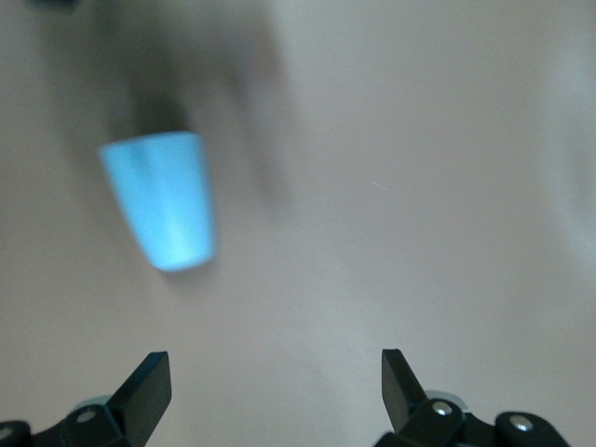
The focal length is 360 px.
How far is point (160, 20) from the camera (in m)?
0.333
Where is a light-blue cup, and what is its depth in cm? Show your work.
Position in the image: (158, 172)
Edges: (147, 135), (180, 270)
Size in the image = √((180 - 147)² + (270 - 135)²) = 139 px
True size ≈ 11.8 cm
Distance from the camera = focal length × true size / size in the image = 360 × 11.8 / 139 = 30.6 cm
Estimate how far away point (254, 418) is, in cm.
36.7
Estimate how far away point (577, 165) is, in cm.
37.7
